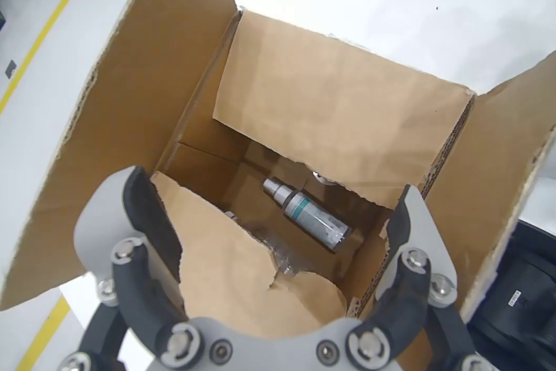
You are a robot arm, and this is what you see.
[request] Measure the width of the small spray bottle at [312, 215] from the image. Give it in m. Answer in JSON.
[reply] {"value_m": 0.039}
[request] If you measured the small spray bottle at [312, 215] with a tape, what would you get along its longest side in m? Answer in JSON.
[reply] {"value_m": 0.136}
